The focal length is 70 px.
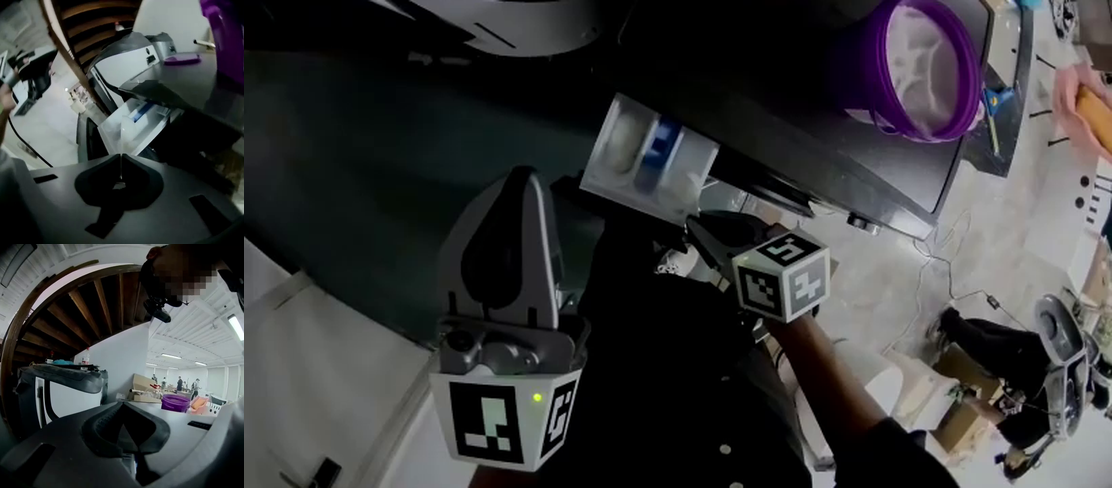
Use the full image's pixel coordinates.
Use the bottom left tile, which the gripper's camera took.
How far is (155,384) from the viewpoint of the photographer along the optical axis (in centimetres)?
97.7

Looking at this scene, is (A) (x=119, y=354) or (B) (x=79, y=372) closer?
(B) (x=79, y=372)

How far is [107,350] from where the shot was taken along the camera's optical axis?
63.03 inches

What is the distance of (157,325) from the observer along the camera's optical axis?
1560 millimetres

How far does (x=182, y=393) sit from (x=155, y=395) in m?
3.94

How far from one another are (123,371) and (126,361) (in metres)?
0.23

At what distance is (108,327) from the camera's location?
1306mm

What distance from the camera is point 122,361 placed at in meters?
1.61

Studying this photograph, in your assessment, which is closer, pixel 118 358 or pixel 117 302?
pixel 117 302

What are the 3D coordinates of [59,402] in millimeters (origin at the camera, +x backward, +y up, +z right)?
(-285, -187, -321)

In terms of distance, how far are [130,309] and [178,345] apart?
252.5 centimetres

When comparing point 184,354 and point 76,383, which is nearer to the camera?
point 76,383

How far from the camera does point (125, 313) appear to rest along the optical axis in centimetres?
122.1

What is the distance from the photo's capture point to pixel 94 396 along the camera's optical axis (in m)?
0.41

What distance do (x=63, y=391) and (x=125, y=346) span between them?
4.892ft

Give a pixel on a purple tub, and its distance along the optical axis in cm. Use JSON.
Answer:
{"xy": [176, 402], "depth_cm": 27.4}

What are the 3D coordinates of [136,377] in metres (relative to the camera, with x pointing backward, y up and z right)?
(-1.533, -0.259, 0.310)

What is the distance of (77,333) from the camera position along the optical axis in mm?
1032
